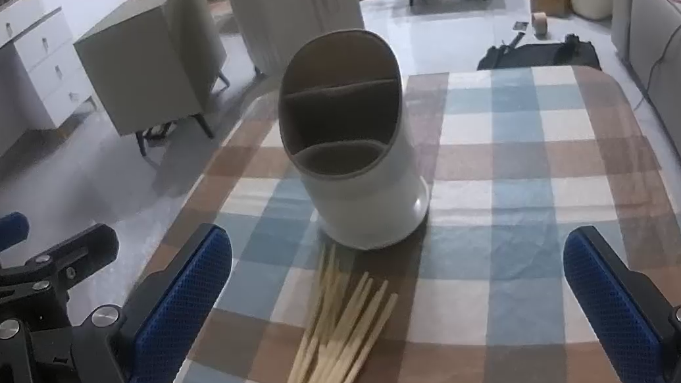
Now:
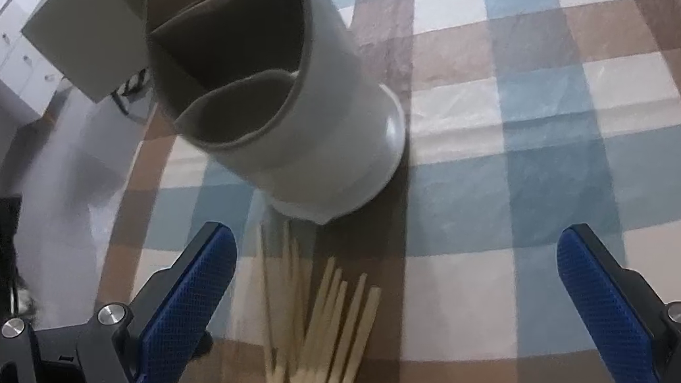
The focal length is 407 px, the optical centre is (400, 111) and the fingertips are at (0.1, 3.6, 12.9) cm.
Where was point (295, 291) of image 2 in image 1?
[333, 292]
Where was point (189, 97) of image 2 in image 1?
[304, 143]
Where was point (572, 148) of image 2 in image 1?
[536, 226]
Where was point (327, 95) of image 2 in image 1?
[394, 165]
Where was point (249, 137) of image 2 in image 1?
[346, 176]
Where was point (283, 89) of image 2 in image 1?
[375, 153]
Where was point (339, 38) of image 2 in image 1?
[408, 134]
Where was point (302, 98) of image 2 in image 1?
[384, 161]
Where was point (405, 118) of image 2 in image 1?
[429, 196]
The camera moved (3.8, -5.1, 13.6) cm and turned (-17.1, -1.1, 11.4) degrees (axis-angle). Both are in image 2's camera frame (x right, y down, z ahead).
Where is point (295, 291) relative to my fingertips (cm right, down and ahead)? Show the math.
In image 1: (333, 292)
Lens distortion: significant, but it mostly cancels in the depth
Without the rotation = (333, 292) rotated by (17.1, 1.1, -11.4) degrees = (369, 168)
Parallax in y = 168 − 291 = -123 px
Pixels from centre = 168 − 111 = 57 px
Depth = (focal length × move down − pixels from centre × move ahead) / parallax = (407 × (-5.1) − 57 × 13.6) / (-123) = (-2075.7 − 775.2) / (-123) = -2850.9 / (-123) = 23.2 cm
Right of the camera ≈ -6.7 cm
Down from the camera ≈ 11.4 cm
Offset = (right, down, depth) − fingertips = (-6.7, 11.4, 23.2) − (0.1, 3.6, 12.9) = (-6.8, 7.8, 10.3) cm
Between the fingers? no
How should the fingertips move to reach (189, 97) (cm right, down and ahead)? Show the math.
In image 1: (304, 143)
Lens distortion: too large to triangulate
Depth ≈ 21.1 cm
Right of the camera ≈ -12.1 cm
Down from the camera ≈ -0.8 cm
Offset = (right, down, depth) − fingertips = (-12.1, -0.8, 21.1) − (0.1, 3.6, 12.9) = (-12.2, -4.4, 8.2) cm
Between the fingers? no
